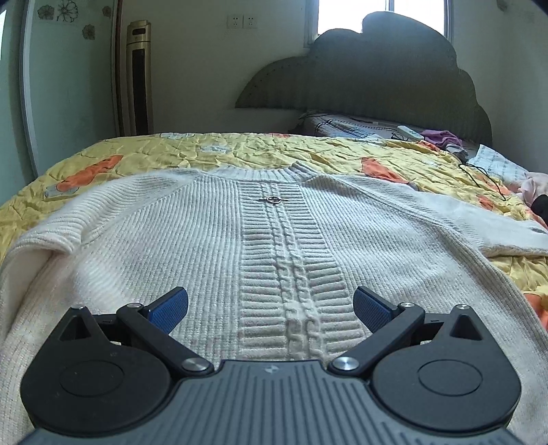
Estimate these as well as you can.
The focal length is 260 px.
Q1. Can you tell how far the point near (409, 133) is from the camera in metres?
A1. 1.068 m

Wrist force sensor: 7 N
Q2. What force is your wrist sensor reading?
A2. It reads 7 N.

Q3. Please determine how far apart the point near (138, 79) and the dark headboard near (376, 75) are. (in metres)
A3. 1.378 m

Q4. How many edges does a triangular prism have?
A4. A triangular prism has nine edges.

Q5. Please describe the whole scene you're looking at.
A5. I'm looking at a bed in a room with grey-green walls and a bright window. A pale long-sleeved garment lies spread across a yellow patterned cover, with a few cloths and small items farther back near a dark headboard. My two black gripper fingers show at the bottom of the view.

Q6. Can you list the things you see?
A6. I see a pale long-sleeved garment, a yellow patterned bed cover, a dark headboard, some folded cloths, a thin dark cord, a window and my two black gripper fingers.

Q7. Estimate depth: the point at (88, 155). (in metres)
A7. 0.520 m

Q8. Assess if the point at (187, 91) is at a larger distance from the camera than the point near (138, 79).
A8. yes

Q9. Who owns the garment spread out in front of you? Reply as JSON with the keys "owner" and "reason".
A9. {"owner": null, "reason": "I can't tell who owns the garment from a photo."}

